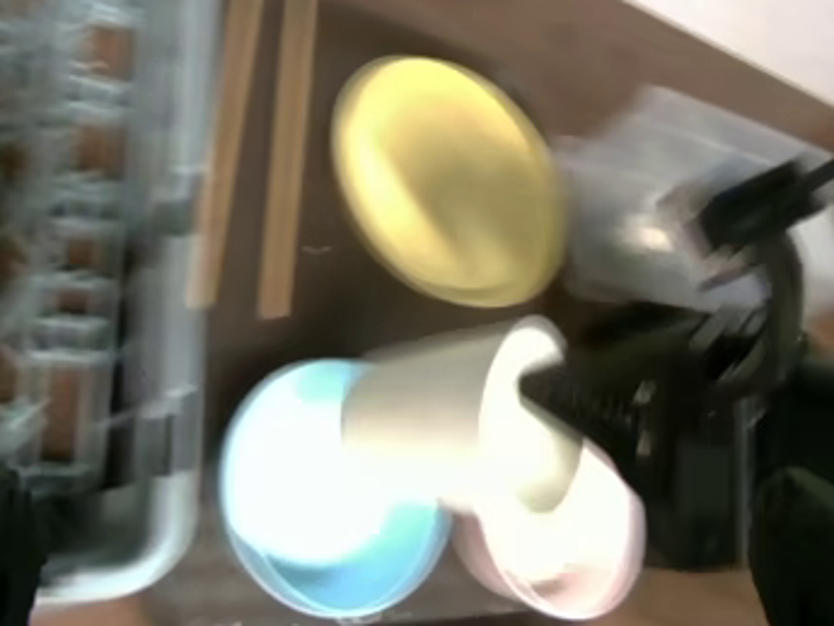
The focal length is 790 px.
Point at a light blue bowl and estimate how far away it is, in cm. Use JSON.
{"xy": [349, 583], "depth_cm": 38.4}
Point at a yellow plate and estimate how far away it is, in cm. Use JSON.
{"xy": [446, 175], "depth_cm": 55.4}
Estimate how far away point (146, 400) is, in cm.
31.0
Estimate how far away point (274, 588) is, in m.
0.35
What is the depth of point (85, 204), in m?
0.39
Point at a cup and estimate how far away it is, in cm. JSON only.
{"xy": [446, 438], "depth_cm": 32.7}
